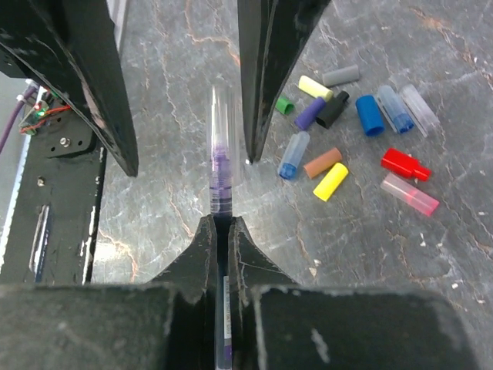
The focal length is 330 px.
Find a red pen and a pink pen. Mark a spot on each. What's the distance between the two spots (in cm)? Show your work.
Red pen: pixel (401, 163), depth ≈ 24.5 cm
Pink pen: pixel (394, 185), depth ≈ 24.1 cm
Offset across the image ≈ 1.7 cm
Depth offset = 24.5 - 24.1 = 0.4 cm
Distance = √(offset across the image² + depth offset²) = √(1.7² + 0.4²) = 1.7 cm
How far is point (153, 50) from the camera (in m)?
0.400
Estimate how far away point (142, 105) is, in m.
0.374
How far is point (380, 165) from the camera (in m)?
0.260
